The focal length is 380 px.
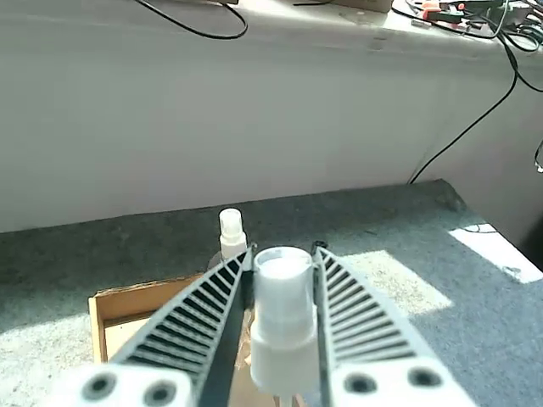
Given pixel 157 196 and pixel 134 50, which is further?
pixel 157 196

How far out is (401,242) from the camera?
56.7 centimetres

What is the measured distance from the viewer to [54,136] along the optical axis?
1.249ft

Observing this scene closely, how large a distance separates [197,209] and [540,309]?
488 millimetres

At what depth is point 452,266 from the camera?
0.551 metres

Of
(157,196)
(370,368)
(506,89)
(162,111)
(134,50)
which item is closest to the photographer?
(370,368)

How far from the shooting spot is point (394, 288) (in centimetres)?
49.3

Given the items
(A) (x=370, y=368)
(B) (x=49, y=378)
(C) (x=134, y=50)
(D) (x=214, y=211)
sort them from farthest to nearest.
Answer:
(D) (x=214, y=211) > (C) (x=134, y=50) > (B) (x=49, y=378) > (A) (x=370, y=368)

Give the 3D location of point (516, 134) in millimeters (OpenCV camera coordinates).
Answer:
(479, -133, 750)

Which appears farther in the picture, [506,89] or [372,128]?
[506,89]

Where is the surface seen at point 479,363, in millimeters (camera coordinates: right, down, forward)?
(236, 181, 433)

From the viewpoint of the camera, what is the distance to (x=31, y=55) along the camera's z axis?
1.065ft

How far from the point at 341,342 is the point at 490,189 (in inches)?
35.71

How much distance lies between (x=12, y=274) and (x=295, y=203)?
1.197 ft

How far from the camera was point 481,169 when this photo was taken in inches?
30.75

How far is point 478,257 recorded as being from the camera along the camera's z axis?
0.580 meters

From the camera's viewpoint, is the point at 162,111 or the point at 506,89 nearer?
the point at 162,111

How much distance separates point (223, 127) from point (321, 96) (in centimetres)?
13.2

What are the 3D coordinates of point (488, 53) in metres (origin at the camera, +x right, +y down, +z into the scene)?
(0.300, -0.205, 0.530)

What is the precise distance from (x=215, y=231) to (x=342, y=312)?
0.411 m

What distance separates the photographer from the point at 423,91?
1.834ft

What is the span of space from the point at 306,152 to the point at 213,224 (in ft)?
0.542

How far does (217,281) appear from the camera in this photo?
11.8cm
